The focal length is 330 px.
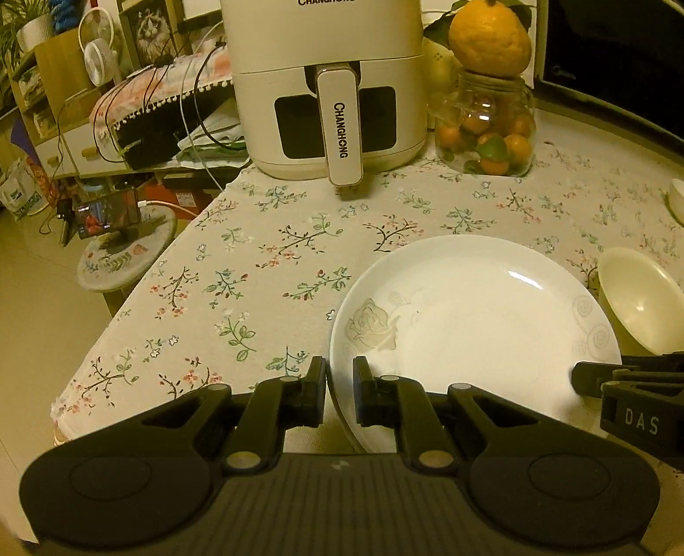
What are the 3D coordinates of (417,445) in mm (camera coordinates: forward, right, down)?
(63, 17, 36)

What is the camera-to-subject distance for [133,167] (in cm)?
79.2

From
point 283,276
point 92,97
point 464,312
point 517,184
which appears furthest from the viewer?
point 92,97

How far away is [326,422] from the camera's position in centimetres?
17.7

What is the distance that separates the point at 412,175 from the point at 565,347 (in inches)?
9.74

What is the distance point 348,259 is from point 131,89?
2.790ft

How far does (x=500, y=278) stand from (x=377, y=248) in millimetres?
113

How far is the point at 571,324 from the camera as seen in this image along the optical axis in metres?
0.169

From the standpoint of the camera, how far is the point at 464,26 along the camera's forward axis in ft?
0.820

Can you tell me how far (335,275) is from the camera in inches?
10.30

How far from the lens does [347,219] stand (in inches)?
12.18

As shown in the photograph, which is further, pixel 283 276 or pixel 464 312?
pixel 283 276

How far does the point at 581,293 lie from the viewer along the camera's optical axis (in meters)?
0.169

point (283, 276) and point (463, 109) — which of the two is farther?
point (463, 109)

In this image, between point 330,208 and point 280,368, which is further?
point 330,208

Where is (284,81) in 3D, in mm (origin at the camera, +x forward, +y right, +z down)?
(283, -57, -199)

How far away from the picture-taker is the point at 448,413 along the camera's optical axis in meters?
0.085

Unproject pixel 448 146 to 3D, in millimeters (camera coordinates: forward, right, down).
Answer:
(373, 135, -167)

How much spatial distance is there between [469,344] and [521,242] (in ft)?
0.489

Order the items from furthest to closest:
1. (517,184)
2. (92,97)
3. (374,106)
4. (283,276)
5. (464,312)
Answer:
(92,97), (517,184), (374,106), (283,276), (464,312)

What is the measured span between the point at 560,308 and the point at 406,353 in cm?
10.9

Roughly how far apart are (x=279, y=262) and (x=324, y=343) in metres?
0.094

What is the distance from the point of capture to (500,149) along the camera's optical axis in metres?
0.330
